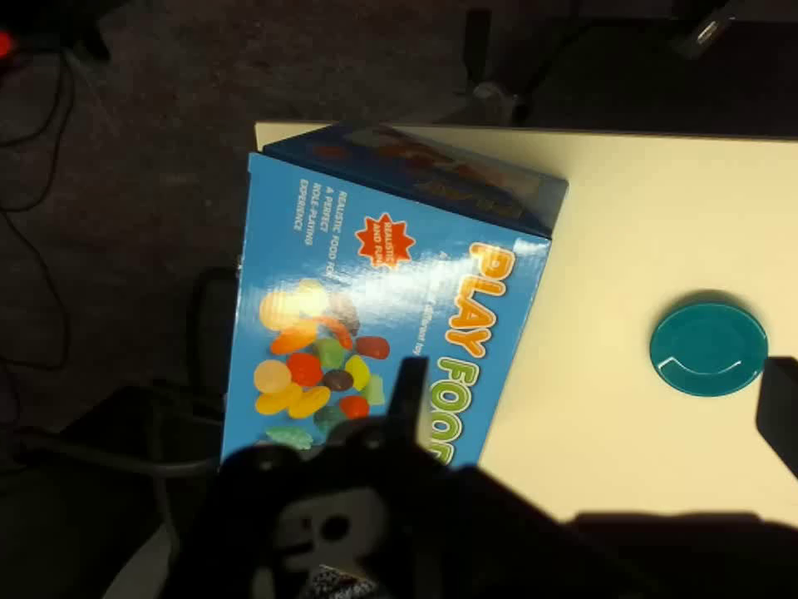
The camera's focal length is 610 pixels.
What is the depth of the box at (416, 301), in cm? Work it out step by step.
Real size ≈ 20.4 cm
Edge pixels: (239, 285), (528, 312)
Size in the image = √((528 − 239)² + (312 − 285)²) = 290 px
Depth = focal length × real size ÷ size in the image = 610 × 20.4 ÷ 290 = 42.9 cm
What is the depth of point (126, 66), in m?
1.53
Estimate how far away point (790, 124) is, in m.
1.25
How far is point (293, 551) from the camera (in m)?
0.11
